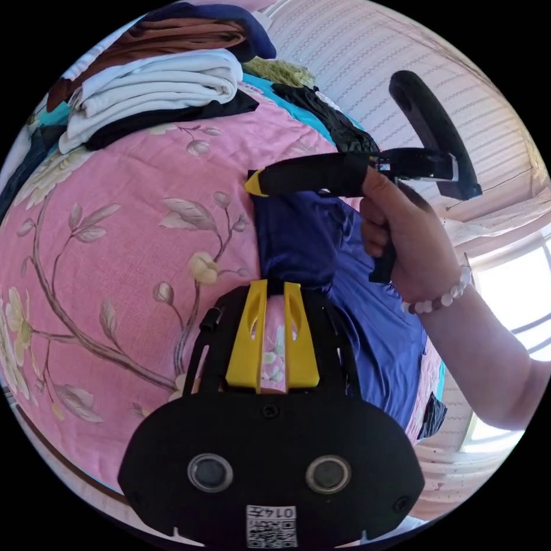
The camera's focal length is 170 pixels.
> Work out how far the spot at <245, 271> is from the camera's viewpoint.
Roughly 16.7 cm.
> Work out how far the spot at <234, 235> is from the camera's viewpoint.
Roughly 17.0 cm.
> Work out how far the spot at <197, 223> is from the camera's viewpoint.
Roughly 15.2 cm.
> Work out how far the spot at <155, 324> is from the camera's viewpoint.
Roughly 10.9 cm.
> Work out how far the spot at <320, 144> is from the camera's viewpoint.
Roughly 36.8 cm.
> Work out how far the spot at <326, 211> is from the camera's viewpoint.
Roughly 26.2 cm.
